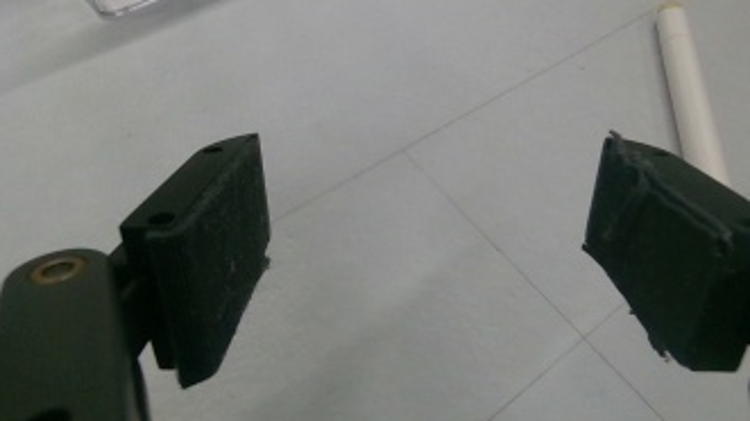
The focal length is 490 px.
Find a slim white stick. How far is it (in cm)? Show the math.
Pixel: (680, 64)
Endpoints: (671, 101), (706, 92)
Size in the image = sqrt((706 - 671)**2 + (101 - 92)**2) = 36 px
Actual size ~ 1.5 cm
Depth = focal length * actual size / size in the image = 490 * 1.5 / 36 = 20.4 cm
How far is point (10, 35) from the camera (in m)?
0.219
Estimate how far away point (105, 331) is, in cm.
6.2
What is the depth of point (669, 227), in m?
0.081
